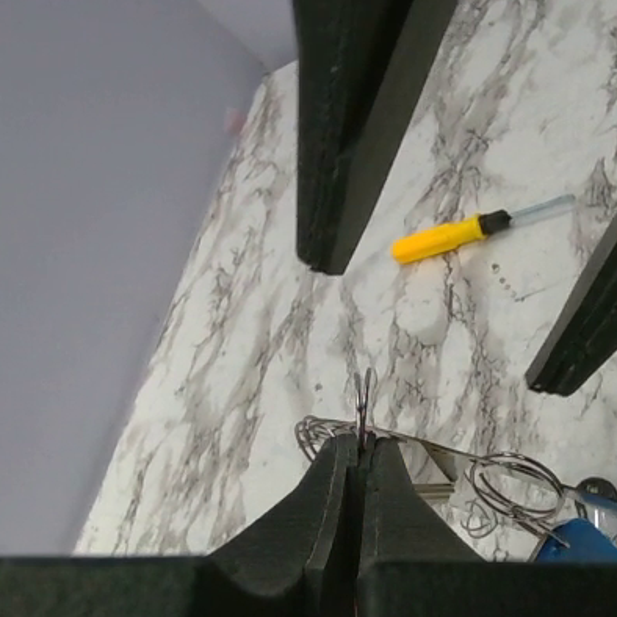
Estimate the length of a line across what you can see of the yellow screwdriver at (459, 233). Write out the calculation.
True size: about 13.9 cm
Edge pixels: (394, 254), (573, 198)
Apparent size = sqrt((573 - 394)^2 + (254 - 198)^2) = 188 px
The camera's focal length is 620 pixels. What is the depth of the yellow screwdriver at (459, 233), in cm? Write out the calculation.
Depth = focal length * true size / apparent size = 620 * 13.9 / 188 = 45.8 cm
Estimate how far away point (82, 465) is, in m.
0.637
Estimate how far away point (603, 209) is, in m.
0.391
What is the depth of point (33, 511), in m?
0.600
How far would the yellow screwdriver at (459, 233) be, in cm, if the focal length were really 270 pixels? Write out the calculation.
Depth = focal length * true size / apparent size = 270 * 13.9 / 188 = 20.0 cm
